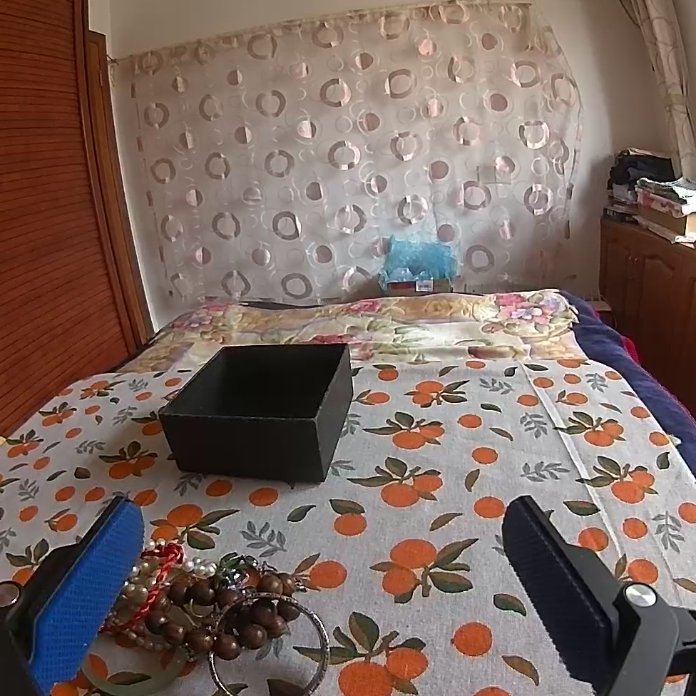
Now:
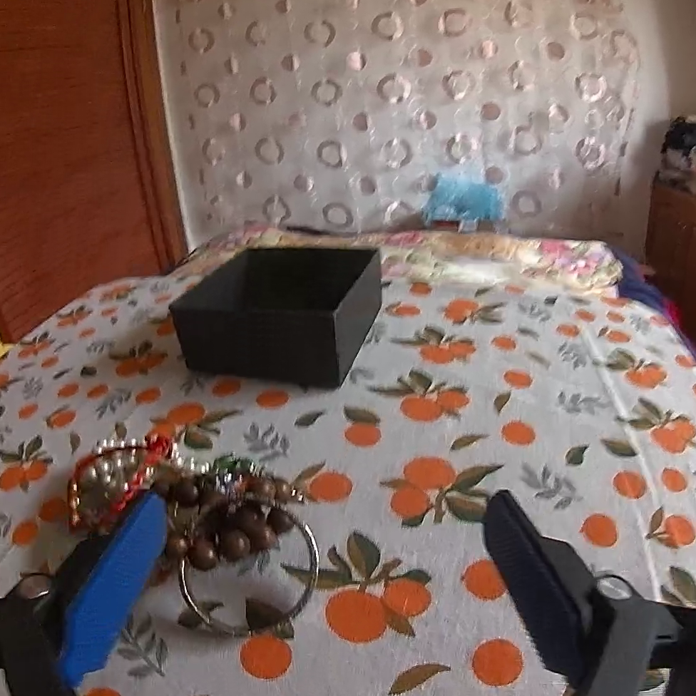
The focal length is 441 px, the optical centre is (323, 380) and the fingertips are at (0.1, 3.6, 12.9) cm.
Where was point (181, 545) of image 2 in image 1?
[206, 640]
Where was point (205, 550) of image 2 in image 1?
[228, 643]
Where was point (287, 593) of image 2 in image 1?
[302, 671]
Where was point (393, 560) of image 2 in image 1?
[391, 633]
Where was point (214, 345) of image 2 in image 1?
[204, 449]
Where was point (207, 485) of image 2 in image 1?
[221, 587]
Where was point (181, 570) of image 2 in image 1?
[211, 664]
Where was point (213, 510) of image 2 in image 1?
[231, 609]
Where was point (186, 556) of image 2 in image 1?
[212, 650]
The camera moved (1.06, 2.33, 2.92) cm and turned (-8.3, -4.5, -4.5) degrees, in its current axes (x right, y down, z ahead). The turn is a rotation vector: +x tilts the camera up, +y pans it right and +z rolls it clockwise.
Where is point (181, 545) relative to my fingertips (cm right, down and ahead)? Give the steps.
Same point in image 1: (206, 640)
Lens distortion: too large to triangulate
Estimated depth ≈ 18.3 cm
Right of the camera ≈ -6.5 cm
Down from the camera ≈ 7.5 cm
From the fingertips = (right, down, depth) − fingertips = (-6.5, 7.5, 18.3) − (0.1, 3.6, 12.9) = (-6.6, 3.9, 5.4) cm
If I closed now, would that point be between the fingertips? no
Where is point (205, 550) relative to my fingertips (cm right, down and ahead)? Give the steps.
Same point in image 1: (228, 643)
Lens distortion: too large to triangulate
Estimated depth ≈ 18.2 cm
Right of the camera ≈ -5.3 cm
Down from the camera ≈ 7.6 cm
From the fingertips = (right, down, depth) − fingertips = (-5.3, 7.6, 18.2) − (0.1, 3.6, 12.9) = (-5.4, 4.0, 5.3) cm
If I closed now, would that point be between the fingertips? no
